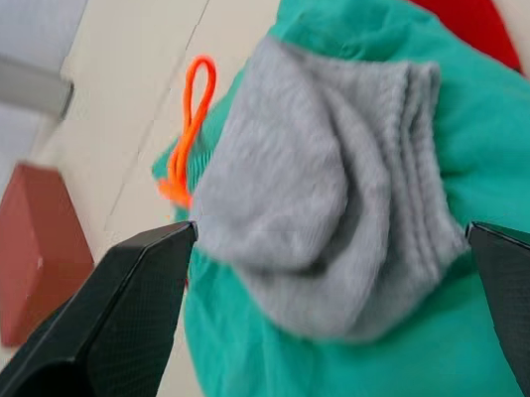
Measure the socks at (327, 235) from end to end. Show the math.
Real size ≈ 9.5 cm
Edge pixels: (309, 339), (358, 61)
Size in pixels = √((358 − 309)² + (339 − 61)²) = 282 px
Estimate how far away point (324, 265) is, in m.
0.114
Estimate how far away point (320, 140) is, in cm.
11.7
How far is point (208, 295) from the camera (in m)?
0.189
